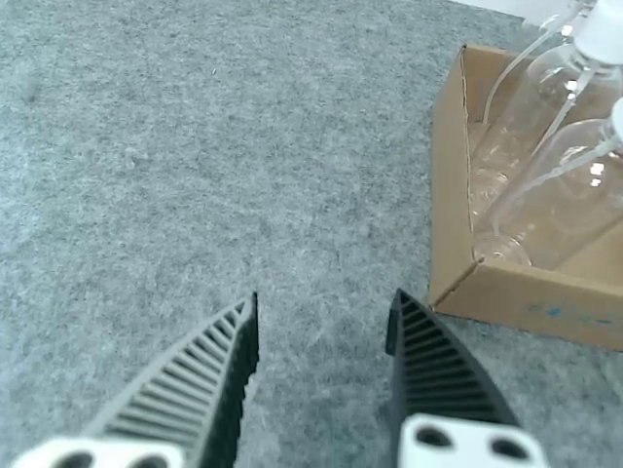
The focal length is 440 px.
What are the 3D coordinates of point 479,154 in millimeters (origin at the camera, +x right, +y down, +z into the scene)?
(95, -46, 247)

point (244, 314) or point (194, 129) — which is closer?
point (244, 314)

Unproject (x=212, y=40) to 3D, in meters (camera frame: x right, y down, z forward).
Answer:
(-0.062, -0.124, 0.278)

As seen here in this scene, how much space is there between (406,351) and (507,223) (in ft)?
0.400

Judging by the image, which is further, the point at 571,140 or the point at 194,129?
the point at 194,129

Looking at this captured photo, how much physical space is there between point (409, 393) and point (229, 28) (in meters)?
0.267

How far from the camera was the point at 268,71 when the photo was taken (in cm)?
26.9

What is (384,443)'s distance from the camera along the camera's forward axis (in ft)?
0.579

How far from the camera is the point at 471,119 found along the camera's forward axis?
26.8 cm

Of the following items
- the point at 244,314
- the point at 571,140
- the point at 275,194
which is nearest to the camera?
the point at 244,314

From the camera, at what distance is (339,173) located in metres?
0.235

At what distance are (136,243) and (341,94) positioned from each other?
0.475 feet

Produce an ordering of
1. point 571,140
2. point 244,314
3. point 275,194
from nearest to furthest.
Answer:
point 244,314 → point 571,140 → point 275,194

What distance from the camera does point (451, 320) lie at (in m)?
0.203

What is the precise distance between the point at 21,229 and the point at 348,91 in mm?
189

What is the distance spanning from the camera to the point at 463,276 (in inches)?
7.03

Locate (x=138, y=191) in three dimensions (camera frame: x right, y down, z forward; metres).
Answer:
(-0.087, -0.023, 0.222)

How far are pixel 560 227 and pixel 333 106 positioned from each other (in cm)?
13.7

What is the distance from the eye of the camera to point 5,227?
20.9cm

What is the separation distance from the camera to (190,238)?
0.695 feet

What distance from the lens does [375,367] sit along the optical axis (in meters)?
0.188
